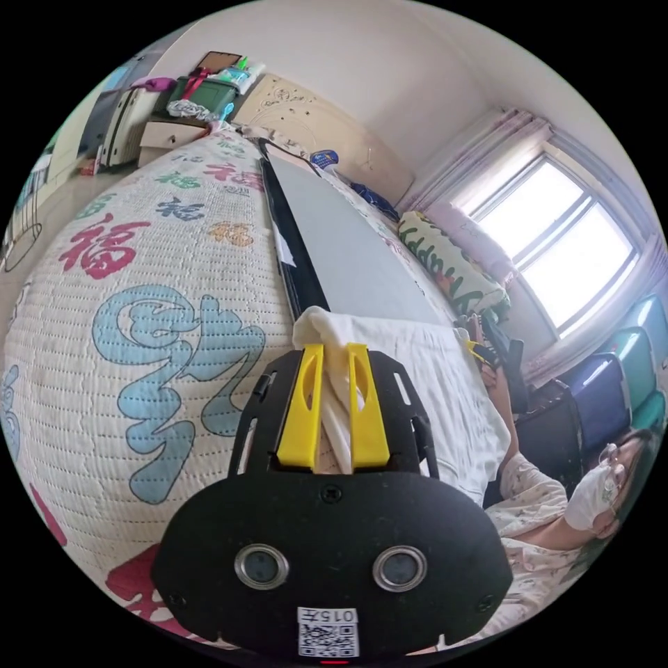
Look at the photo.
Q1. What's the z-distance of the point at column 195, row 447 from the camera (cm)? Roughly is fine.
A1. It's 12 centimetres away.

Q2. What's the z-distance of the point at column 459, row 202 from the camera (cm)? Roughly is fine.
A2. It's 155 centimetres away.

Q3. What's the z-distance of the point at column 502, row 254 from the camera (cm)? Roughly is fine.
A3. It's 102 centimetres away.

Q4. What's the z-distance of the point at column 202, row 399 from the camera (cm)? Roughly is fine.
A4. It's 14 centimetres away.

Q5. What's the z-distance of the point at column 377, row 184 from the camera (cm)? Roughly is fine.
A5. It's 203 centimetres away.

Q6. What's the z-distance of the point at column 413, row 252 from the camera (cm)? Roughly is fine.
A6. It's 141 centimetres away.

